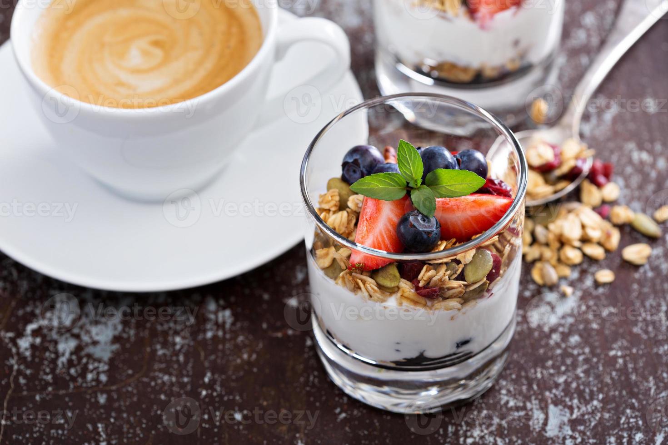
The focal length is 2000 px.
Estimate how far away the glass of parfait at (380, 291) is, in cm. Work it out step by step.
Opposite edges: (412, 93), (412, 414)
True size ≈ 11.7 cm
Size in pixels = 414 − 93 = 321 px
Distance = focal length × true size / size in pixels = 2000 × 11.7 / 321 = 72.9 cm
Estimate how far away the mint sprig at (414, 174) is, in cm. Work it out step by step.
Opposite edges: (350, 188), (485, 181)
True size ≈ 4.8 cm
Size in pixels = √((485 − 350)² + (188 − 181)²) = 135 px
Distance = focal length × true size / size in pixels = 2000 × 4.8 / 135 = 71.1 cm
